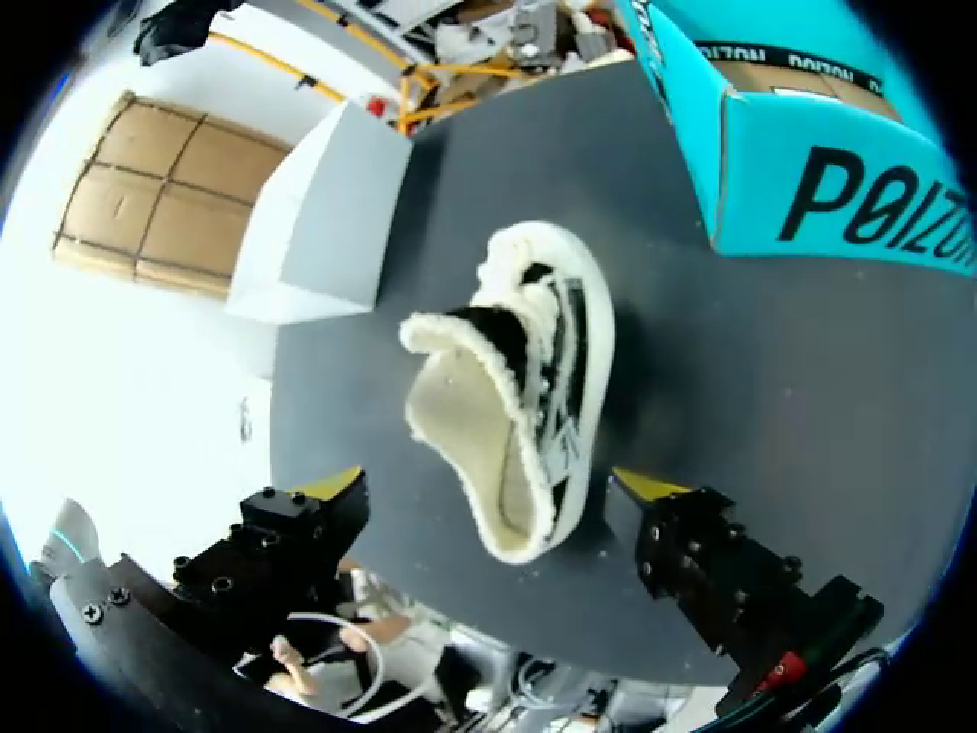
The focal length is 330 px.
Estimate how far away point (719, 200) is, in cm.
13.6
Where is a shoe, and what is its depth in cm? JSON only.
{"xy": [519, 382], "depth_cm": 15.9}
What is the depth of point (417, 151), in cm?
41.9
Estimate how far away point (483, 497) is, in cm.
22.4
